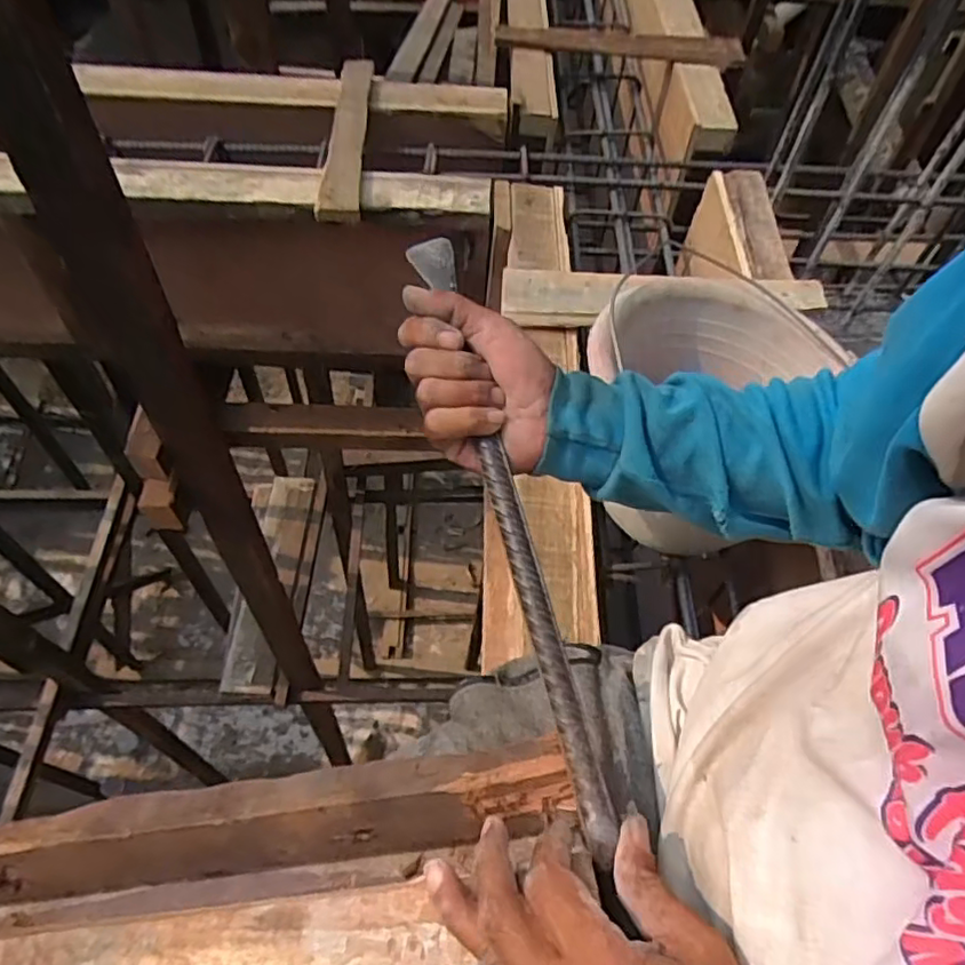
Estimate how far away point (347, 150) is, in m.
0.919
